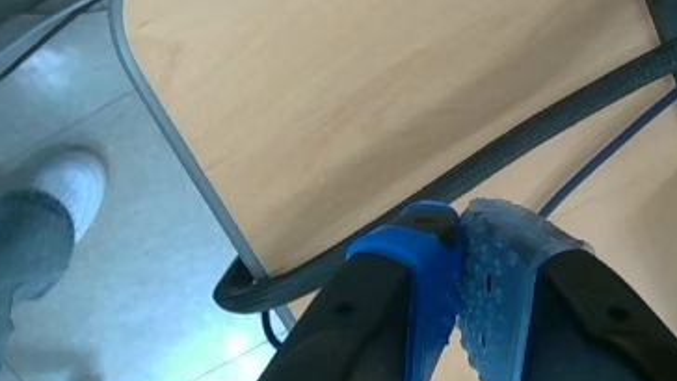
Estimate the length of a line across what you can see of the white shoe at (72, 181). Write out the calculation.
Physical size ≈ 10.0 cm
Edges: (52, 156), (97, 211)
Size in the image = sqrt((97 - 52)^2 + (211 - 156)^2) = 71 px
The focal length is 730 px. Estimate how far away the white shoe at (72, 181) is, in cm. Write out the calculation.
Distance = focal length * physical size / size in the image = 730 * 10.0 / 71 = 102.8 cm
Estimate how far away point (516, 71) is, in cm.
36.8
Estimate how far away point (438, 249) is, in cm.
11.3
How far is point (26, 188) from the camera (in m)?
1.048
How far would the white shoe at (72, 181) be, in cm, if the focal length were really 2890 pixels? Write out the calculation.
Distance = focal length * physical size / size in the image = 2890 * 10.0 / 71 = 407.0 cm
